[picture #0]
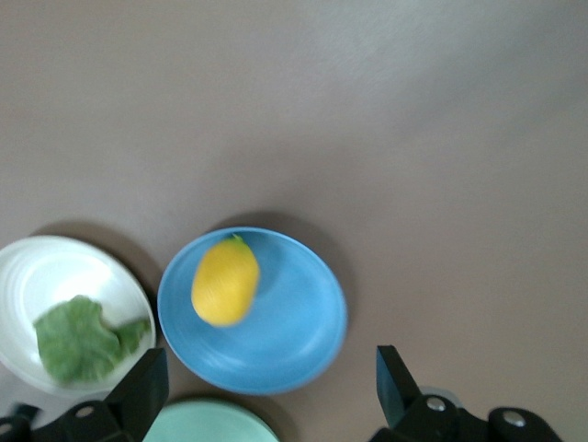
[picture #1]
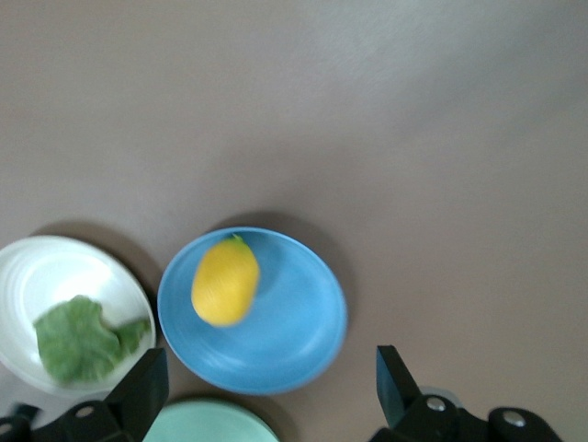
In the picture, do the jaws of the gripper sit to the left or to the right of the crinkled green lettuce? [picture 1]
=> right
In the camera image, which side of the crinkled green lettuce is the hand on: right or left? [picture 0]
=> right
